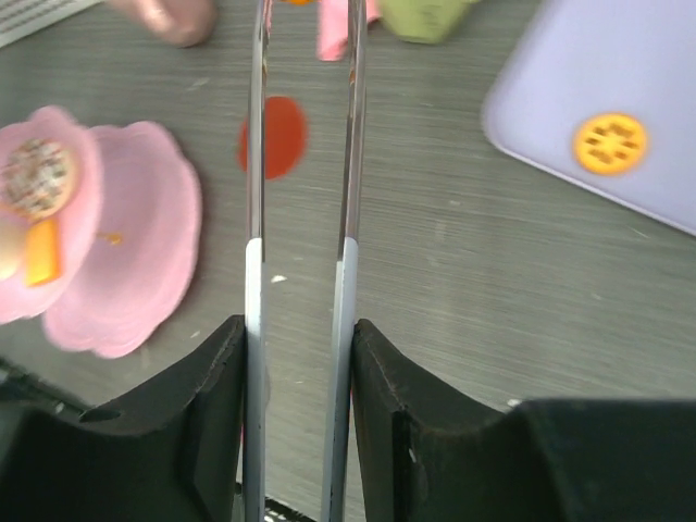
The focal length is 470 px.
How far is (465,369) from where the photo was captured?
14.82 inches

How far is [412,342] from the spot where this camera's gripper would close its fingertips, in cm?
25.8

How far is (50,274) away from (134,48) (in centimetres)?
31.4

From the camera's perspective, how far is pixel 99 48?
0.57m

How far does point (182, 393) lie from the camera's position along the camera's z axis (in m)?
0.08

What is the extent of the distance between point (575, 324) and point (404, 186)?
171mm

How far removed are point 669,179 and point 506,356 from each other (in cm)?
16.7

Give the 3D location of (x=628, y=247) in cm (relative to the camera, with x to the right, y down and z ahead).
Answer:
(19.9, -1.0, 35.2)

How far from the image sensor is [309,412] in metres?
0.41

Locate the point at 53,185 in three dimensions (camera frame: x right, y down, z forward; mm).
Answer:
(-251, -65, 379)

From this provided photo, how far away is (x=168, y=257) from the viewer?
47.7 cm

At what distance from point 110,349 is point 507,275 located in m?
0.39

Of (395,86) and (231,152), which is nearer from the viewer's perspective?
(395,86)

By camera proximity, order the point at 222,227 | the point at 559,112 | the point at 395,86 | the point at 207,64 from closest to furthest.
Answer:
the point at 559,112 < the point at 395,86 < the point at 222,227 < the point at 207,64

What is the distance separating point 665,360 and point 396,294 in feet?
0.63

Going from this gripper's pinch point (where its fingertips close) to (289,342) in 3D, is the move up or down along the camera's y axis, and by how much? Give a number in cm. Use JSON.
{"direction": "down", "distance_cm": 5.4}

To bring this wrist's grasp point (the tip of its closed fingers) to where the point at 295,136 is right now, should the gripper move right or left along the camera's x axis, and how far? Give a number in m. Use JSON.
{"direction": "left", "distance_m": 0.036}

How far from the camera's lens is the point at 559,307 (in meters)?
0.36

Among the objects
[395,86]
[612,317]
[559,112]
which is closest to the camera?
[612,317]

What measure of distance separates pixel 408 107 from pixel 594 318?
226mm

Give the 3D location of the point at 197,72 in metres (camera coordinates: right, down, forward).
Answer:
(-0.166, -0.208, 0.507)

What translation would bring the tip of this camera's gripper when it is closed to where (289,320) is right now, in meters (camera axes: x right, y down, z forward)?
(-0.038, 0.035, 0.283)

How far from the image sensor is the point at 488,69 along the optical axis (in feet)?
1.32

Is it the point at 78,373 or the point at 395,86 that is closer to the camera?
the point at 395,86

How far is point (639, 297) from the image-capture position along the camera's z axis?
346mm

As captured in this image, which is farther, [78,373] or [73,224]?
[78,373]

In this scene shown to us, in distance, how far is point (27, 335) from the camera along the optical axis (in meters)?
0.54
